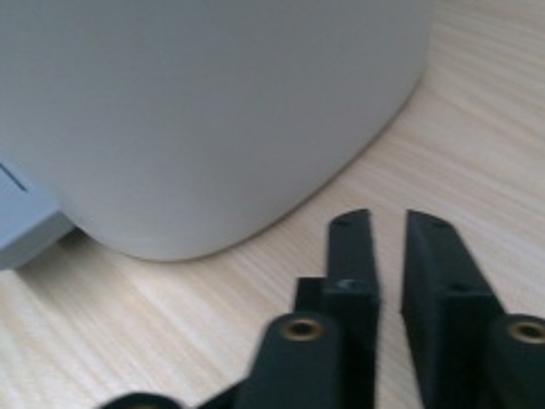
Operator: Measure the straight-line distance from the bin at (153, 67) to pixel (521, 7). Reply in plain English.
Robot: Approximately 0.211 metres.
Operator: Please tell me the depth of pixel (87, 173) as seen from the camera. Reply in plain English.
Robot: It's 0.149 metres away.
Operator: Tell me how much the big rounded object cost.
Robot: Can't tell from the photo.
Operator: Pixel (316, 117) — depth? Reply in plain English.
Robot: It's roughly 0.171 metres from the lens.
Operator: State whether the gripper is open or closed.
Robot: Slightly open, with a narrow gap.
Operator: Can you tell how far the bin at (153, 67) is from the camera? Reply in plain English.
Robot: Maybe 0.124 metres.
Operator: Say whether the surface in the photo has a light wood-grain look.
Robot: Yes, the surface has a pale wood-grain pattern.
